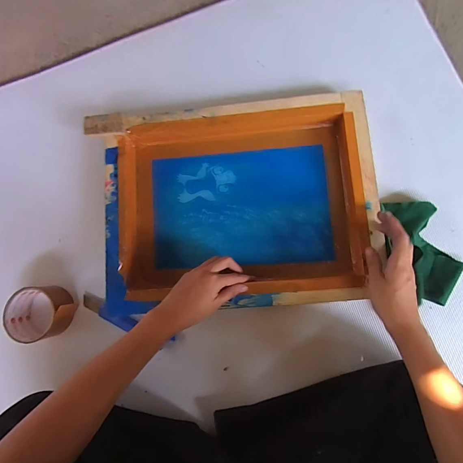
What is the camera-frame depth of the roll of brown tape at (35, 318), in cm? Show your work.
Edge pixels: (2, 315), (74, 314)
Actual span parallel to the image plane ~ 11.5 cm
Span in the image = sqrt((74 - 2)**2 + (315 - 314)**2) = 72 px
Focal length ~ 290 px
Depth = focal length * actual span / span in the image = 290 * 11.5 / 72 = 46.3 cm
